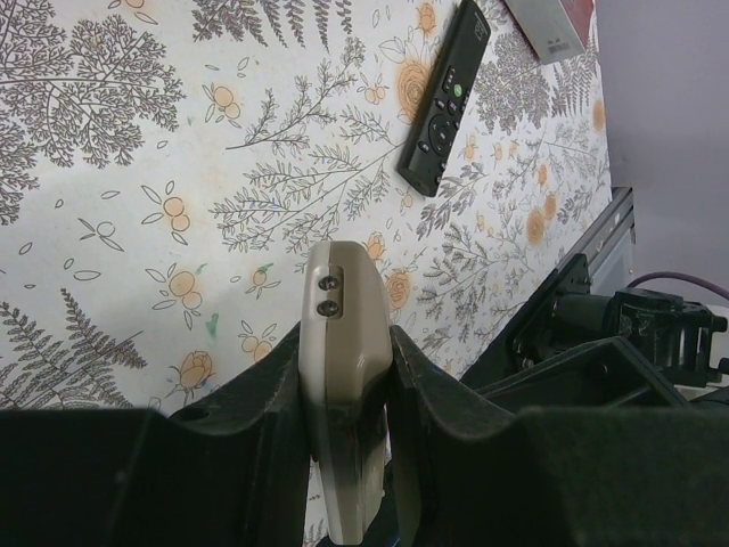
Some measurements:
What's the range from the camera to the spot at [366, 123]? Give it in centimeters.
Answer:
29
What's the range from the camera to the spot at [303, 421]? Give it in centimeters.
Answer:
11
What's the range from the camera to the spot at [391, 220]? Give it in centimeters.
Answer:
31
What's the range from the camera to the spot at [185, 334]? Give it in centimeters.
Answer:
22
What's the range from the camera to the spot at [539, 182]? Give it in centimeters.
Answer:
46
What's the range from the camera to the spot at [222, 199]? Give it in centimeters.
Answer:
22
